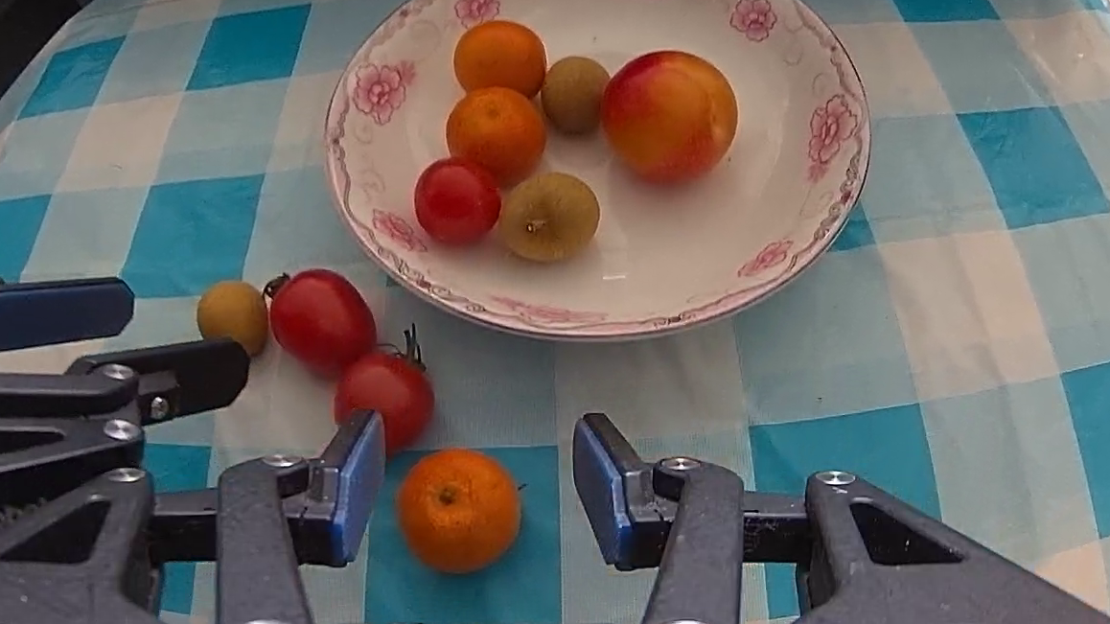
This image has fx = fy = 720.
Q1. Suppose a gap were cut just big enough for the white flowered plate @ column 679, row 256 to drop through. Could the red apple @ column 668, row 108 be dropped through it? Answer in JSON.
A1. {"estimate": "yes"}

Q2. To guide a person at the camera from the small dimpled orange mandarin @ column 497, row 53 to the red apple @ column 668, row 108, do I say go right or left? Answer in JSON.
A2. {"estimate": "right"}

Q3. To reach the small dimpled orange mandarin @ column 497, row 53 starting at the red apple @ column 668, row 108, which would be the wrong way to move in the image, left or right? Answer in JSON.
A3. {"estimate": "right"}

